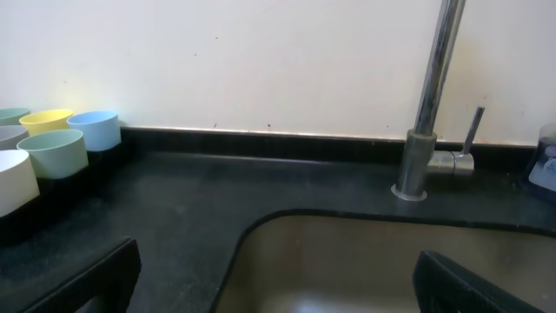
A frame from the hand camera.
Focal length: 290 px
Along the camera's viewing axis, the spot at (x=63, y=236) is 34.3 cm out.
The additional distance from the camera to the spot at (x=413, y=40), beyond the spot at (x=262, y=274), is 7.4 cm.
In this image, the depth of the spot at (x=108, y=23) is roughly 46.7 cm.
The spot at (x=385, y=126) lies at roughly 47.9 cm from the camera.
